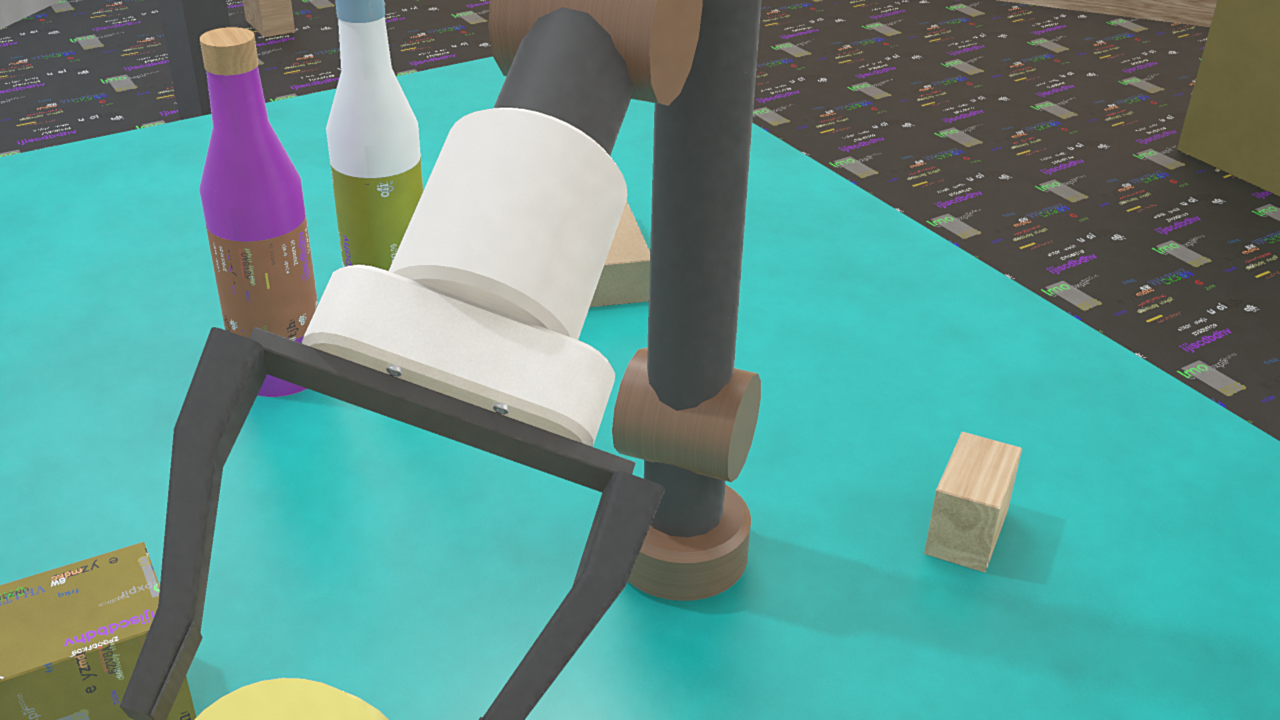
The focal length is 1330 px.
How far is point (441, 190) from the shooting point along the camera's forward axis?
0.421m

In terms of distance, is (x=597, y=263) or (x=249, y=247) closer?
(x=597, y=263)

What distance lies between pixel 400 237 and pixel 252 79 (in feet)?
0.554

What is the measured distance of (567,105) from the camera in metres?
0.444

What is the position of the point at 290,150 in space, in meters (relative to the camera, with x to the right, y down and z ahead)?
(-0.307, -0.184, 1.162)

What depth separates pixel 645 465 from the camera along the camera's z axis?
2.293 feet

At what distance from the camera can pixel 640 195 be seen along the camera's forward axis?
3.627ft

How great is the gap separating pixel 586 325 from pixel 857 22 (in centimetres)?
275.8

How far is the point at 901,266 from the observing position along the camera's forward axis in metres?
1.017

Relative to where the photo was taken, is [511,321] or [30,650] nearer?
[511,321]

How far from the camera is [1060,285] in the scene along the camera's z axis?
2.383 m

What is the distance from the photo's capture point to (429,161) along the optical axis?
1150 millimetres

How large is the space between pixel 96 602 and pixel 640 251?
470mm

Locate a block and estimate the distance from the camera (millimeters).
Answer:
[972, 501], 715 millimeters

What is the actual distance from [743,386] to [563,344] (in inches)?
10.27

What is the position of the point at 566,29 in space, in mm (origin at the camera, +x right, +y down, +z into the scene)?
(-25, -114, 457)

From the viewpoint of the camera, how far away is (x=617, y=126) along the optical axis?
1.514 feet

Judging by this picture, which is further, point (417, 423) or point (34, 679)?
point (34, 679)
